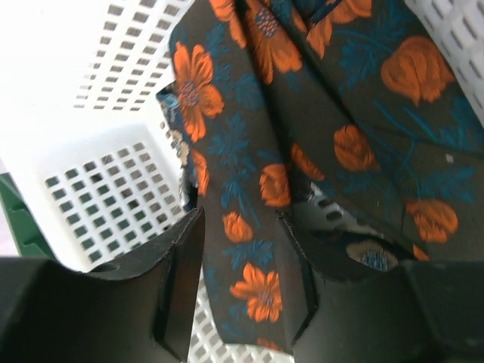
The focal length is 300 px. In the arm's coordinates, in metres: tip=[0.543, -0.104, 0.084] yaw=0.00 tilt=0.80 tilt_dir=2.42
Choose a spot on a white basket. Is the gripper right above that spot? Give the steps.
White basket: pixel (85, 145)
Going straight down, the gripper lands at: (259, 203)
Error right in the picture: about -0.151 m
Error up in the picture: about 0.011 m
Picture right, in the arm's axes = (cos(yaw), sin(yaw)) = (cos(0.00), sin(0.00)) = (1.000, 0.000)
Picture up, in the arm's axes = (-sin(yaw), cos(yaw)) = (0.000, 1.000)
Move = error right * picture right + error up * picture up = -0.151 * (1.000, 0.000) + 0.011 * (0.000, 1.000) = (-0.151, 0.011) m
Goal = tip + move = (0.543, -0.104) + (-0.151, 0.011) = (0.392, -0.093) m
Distance to move = sqrt((-0.151)^2 + 0.011^2) = 0.151 m
Lined up (within 0.02 m)? 0.151 >= 0.02, so no
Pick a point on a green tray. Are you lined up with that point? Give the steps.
Green tray: pixel (29, 240)
Going straight down, the gripper lands at: (259, 203)
Error right in the picture: about -0.362 m
Error up in the picture: about -0.157 m
Picture right, in the arm's axes = (cos(yaw), sin(yaw)) = (cos(0.00), sin(0.00)) = (1.000, 0.000)
Picture up, in the arm's axes = (-sin(yaw), cos(yaw)) = (0.000, 1.000)
Move = error right * picture right + error up * picture up = -0.362 * (1.000, 0.000) + (-0.157) * (0.000, 1.000) = (-0.362, -0.157) m
Goal = tip + move = (0.543, -0.104) + (-0.362, -0.157) = (0.181, -0.261) m
Distance to move = sqrt((-0.362)^2 + (-0.157)^2) = 0.395 m
Lined up (within 0.02 m)? 0.395 >= 0.02, so no
